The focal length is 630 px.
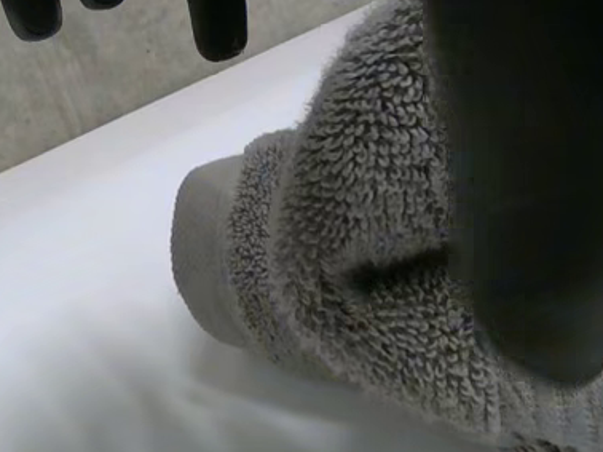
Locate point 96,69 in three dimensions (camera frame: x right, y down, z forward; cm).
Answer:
(-22.2, -17.0, 65.3)

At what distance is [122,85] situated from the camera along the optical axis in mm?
677

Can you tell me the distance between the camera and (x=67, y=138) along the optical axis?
0.650 metres

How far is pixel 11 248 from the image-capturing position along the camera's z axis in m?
0.435

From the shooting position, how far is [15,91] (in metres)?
0.603

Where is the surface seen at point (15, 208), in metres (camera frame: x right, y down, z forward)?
(-0.243, -0.015, 0.505)

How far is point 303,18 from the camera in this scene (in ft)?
2.685

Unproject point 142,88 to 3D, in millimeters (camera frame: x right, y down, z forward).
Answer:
(-181, -157, 694)

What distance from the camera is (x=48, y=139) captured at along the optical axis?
636mm

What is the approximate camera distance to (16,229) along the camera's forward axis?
46.3 centimetres

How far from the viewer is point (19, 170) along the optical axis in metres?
0.594

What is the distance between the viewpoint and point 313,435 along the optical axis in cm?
26.5
